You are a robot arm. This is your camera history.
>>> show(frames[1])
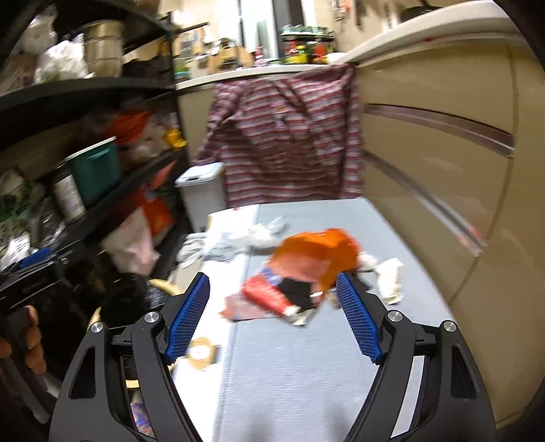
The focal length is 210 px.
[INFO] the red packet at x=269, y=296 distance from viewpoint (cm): 33.4
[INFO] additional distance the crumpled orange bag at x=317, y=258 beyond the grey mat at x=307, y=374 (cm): 11.6
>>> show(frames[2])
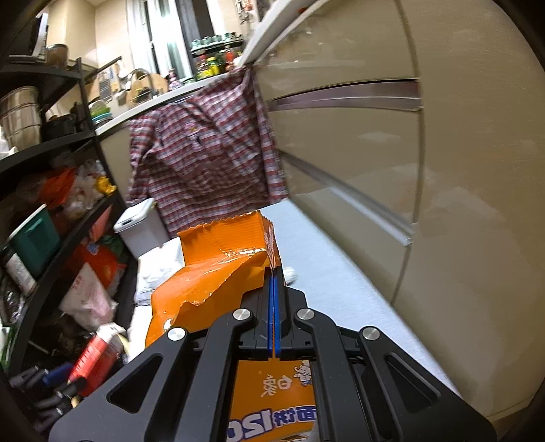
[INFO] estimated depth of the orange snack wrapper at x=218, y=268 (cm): 10.4
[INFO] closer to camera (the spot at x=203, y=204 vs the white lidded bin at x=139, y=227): white lidded bin at x=139, y=227
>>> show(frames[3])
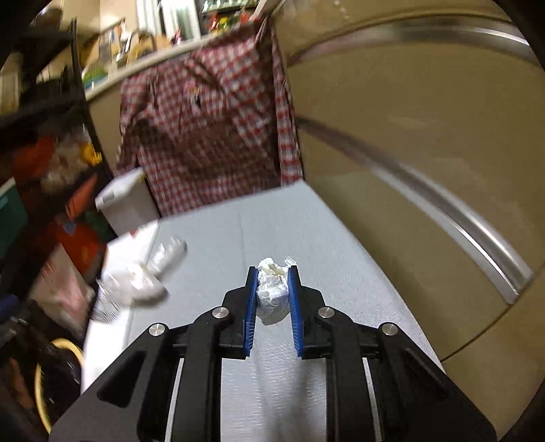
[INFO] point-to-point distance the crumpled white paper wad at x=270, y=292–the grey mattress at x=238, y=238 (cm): 25.9
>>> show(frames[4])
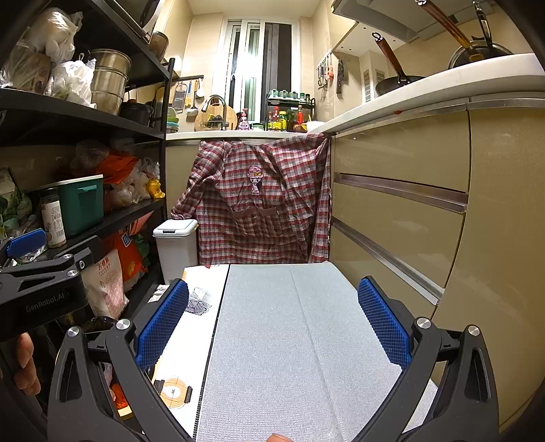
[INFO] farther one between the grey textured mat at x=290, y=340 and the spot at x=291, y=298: spot at x=291, y=298
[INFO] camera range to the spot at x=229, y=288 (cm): 54.8
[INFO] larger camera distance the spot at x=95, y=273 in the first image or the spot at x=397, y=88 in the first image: spot at x=95, y=273 in the first image
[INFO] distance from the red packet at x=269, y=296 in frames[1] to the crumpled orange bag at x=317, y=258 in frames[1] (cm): 10.2
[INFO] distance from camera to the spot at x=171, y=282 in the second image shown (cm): 10.1
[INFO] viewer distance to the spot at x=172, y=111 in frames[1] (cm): 92.3
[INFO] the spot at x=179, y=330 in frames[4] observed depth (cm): 35.9
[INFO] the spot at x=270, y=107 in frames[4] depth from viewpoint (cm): 149.8
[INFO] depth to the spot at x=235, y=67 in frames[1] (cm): 116.7
